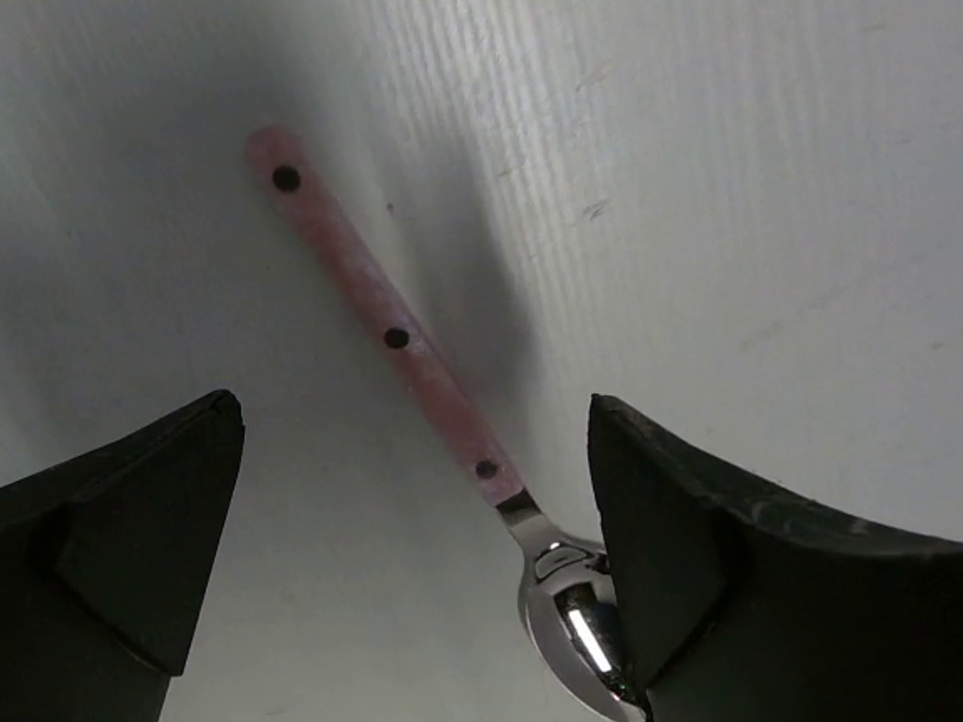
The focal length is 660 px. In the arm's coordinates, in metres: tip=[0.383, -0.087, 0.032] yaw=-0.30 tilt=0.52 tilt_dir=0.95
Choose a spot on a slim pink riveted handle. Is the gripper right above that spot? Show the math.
Slim pink riveted handle: pixel (297, 191)
Going straight down, the gripper lands at: (398, 365)
Offset right in the picture: about -0.022 m
Offset up in the picture: about 0.044 m
Picture right, in the arm's axes = (cos(yaw), sin(yaw)) = (cos(-0.30), sin(-0.30)) = (0.955, -0.296)
Picture up, in the arm's axes = (-sin(yaw), cos(yaw)) = (0.296, 0.955)
Move = offset right * picture right + offset up * picture up = -0.022 * (0.955, -0.296) + 0.044 * (0.296, 0.955) = (-0.008, 0.049) m
Target = tip + move = (0.383, -0.087) + (-0.008, 0.049) = (0.375, -0.038) m
Distance to move = sqrt((-0.008)^2 + 0.049^2) = 0.050 m
Lined up (within 0.02 m)? 0.050 >= 0.02, so no
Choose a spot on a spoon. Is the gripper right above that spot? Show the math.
Spoon: pixel (568, 610)
Going straight down, the gripper lands at: (398, 365)
Offset right in the picture: about 0.047 m
Offset up in the picture: about -0.078 m
Picture right, in the arm's axes = (cos(yaw), sin(yaw)) = (cos(-0.30), sin(-0.30)) = (0.955, -0.296)
Picture up, in the arm's axes = (-sin(yaw), cos(yaw)) = (0.296, 0.955)
Move = offset right * picture right + offset up * picture up = 0.047 * (0.955, -0.296) + (-0.078) * (0.296, 0.955) = (0.022, -0.088) m
Target = tip + move = (0.383, -0.087) + (0.022, -0.088) = (0.405, -0.175) m
Distance to move = sqrt(0.022^2 + (-0.088)^2) = 0.091 m
Lined up (within 0.02 m)? 0.091 >= 0.02, so no
